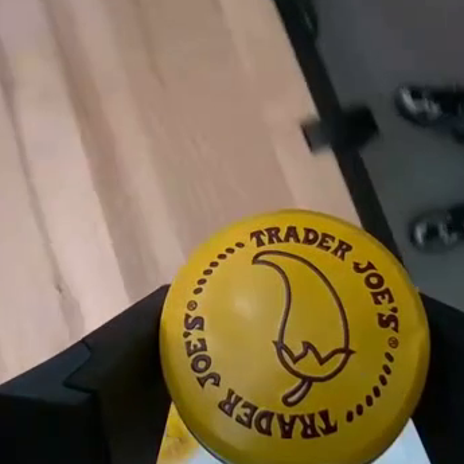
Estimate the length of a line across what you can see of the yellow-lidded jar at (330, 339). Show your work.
True size ≈ 4.7 cm
Opposite edges: (160, 339), (428, 339)
Apparent size = 428 − 160 = 268 px
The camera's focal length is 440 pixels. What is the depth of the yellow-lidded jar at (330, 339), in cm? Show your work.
Distance = focal length × true size / apparent size = 440 × 4.7 / 268 = 7.7 cm
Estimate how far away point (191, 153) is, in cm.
33.9
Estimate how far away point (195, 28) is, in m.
0.359
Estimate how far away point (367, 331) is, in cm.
7.5
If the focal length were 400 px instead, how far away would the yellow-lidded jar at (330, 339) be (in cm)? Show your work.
Distance = focal length × true size / apparent size = 400 × 4.7 / 268 = 7.0 cm
